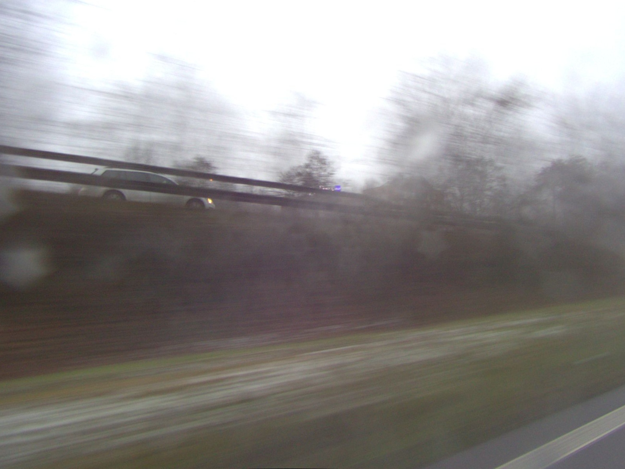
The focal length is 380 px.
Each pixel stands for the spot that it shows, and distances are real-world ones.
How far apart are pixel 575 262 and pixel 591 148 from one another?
4.37 meters

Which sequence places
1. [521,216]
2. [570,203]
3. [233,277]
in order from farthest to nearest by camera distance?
1. [570,203]
2. [521,216]
3. [233,277]

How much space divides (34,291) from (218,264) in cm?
358

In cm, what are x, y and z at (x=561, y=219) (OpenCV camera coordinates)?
(883, -50, 1421)

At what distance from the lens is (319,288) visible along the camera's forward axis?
380 inches

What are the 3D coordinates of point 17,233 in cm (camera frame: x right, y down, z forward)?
(-501, -2, 627)

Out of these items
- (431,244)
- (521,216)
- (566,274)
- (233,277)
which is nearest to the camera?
(233,277)

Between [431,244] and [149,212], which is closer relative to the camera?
[149,212]

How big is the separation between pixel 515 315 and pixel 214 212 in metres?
6.75

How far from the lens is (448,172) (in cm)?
1264

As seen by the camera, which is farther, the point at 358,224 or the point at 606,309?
the point at 358,224

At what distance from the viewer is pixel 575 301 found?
1066 centimetres

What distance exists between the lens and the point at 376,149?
38.2 ft

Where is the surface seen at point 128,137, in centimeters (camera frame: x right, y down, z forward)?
(-397, -201, 809)

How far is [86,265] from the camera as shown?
295 inches

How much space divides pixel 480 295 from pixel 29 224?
1133 cm

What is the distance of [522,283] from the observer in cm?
1354

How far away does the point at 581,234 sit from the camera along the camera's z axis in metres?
17.2

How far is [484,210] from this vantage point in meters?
13.1

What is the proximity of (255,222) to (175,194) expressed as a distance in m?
2.01

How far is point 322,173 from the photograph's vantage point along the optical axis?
1045 cm

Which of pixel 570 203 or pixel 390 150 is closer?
pixel 390 150

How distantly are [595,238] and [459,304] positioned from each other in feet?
27.8
